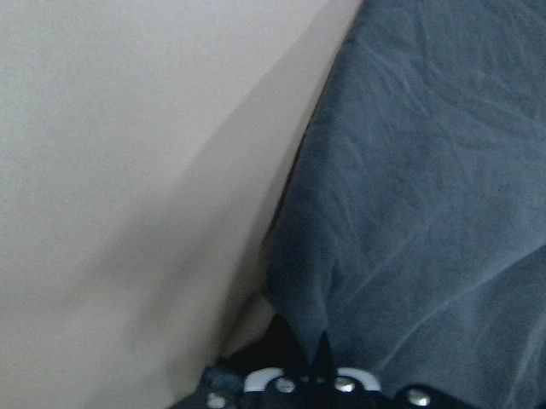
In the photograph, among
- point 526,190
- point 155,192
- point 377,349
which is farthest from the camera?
point 526,190

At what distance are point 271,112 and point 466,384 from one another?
19.3 cm

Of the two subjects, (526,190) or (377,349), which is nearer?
(377,349)

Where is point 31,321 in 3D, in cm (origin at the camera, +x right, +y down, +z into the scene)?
(-8.1, 3.8, 13.2)

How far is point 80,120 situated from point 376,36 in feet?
0.46

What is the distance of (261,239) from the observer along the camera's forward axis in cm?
17.5

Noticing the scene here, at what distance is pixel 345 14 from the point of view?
0.622ft

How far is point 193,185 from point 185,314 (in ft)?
0.17

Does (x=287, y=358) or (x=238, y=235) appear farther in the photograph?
(x=238, y=235)

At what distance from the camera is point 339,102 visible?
182 mm

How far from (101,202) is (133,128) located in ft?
0.10

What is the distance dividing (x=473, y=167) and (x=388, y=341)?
0.348 ft

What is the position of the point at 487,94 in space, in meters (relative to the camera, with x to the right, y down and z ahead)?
(0.121, -0.064, 0.224)

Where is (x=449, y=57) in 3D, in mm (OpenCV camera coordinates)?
(95, -81, 215)

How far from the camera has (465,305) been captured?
0.23 metres

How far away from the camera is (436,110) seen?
0.21 metres

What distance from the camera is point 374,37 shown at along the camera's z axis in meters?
0.19

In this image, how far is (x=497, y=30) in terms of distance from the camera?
8.98 inches

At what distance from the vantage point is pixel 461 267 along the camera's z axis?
0.22 meters

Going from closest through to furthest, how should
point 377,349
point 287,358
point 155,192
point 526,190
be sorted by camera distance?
point 287,358, point 155,192, point 377,349, point 526,190

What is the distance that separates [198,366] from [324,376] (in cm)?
7.2

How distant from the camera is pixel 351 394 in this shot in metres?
0.11

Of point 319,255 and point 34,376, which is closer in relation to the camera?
point 34,376
